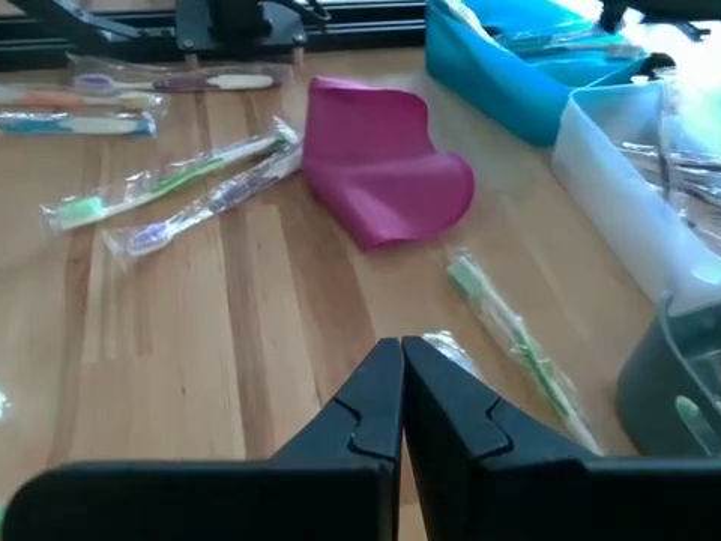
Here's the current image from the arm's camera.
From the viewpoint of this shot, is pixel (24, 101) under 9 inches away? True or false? false
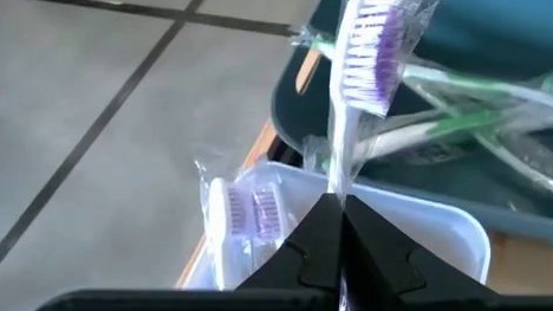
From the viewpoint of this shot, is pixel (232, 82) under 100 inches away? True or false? true
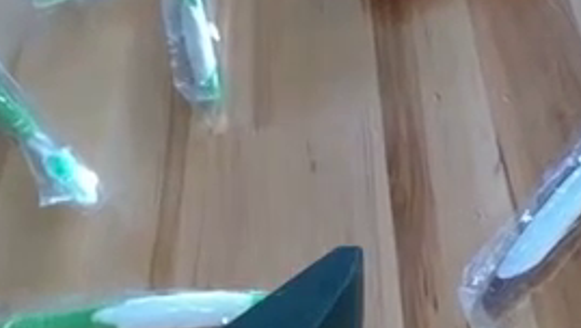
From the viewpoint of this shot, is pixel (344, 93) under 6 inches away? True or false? false
